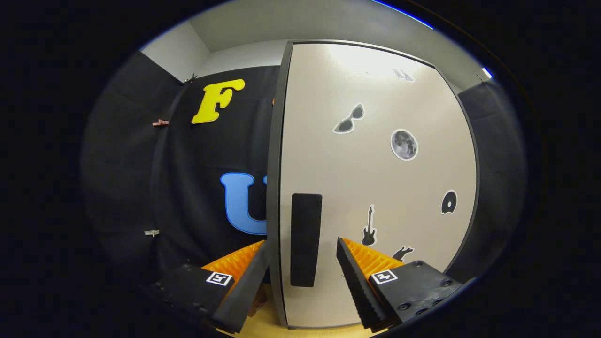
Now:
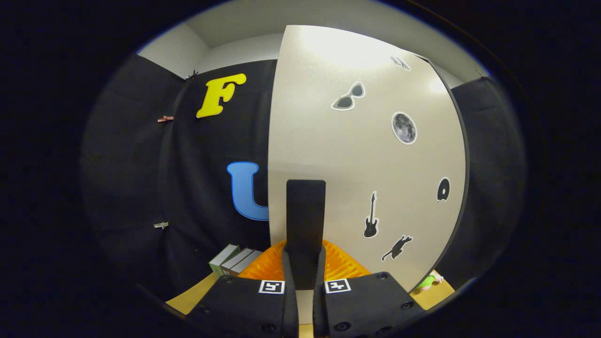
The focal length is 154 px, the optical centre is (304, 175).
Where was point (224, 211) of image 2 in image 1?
[217, 222]
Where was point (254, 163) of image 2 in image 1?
[249, 175]
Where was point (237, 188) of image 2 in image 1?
[231, 199]
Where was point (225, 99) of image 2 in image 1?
[222, 105]
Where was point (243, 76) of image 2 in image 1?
[242, 82]
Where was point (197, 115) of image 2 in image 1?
[192, 121]
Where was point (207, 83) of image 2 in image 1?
[205, 88]
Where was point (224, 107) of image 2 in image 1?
[220, 114]
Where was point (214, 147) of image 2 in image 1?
[209, 155]
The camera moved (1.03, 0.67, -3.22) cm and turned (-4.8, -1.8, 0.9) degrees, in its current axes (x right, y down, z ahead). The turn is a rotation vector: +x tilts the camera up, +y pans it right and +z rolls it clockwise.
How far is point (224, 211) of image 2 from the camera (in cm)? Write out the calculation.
Match in image 1: (217, 222)
Lens distortion: too large to triangulate
Estimated depth ≈ 64.8 cm
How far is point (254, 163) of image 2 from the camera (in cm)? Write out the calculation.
Match in image 1: (249, 175)
Lens distortion: small
Without the rotation = (249, 175) rotated by (4.8, 1.8, -0.9) degrees = (254, 163)
Disparity in x = 254 − 254 = 0 px, too small to triangulate
Estimated depth ≈ 65.8 cm
